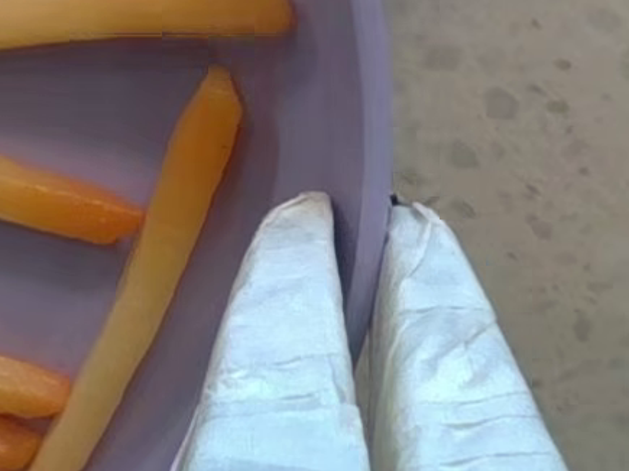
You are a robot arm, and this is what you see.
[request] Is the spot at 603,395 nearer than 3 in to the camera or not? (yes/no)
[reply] no
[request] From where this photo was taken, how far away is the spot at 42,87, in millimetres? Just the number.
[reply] 135
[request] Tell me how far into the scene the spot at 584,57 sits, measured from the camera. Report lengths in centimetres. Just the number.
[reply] 13.5
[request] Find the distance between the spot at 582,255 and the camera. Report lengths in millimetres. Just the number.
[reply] 146
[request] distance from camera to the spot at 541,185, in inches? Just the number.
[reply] 5.6
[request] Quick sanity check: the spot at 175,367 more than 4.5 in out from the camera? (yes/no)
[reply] yes
